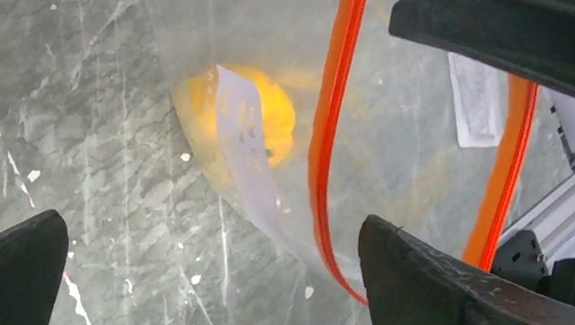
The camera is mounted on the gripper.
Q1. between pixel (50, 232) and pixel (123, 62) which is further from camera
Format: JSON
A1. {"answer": "pixel (123, 62)"}

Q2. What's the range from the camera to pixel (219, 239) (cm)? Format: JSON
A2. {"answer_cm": 38.8}

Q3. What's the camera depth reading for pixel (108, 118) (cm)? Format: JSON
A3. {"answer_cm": 34.9}

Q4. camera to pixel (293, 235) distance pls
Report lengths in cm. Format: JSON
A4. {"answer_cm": 42.7}

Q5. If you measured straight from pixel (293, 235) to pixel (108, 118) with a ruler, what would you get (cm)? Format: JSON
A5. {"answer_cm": 18.2}

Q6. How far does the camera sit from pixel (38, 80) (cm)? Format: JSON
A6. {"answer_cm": 32.4}

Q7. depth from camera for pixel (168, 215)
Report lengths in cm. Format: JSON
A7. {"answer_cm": 36.7}

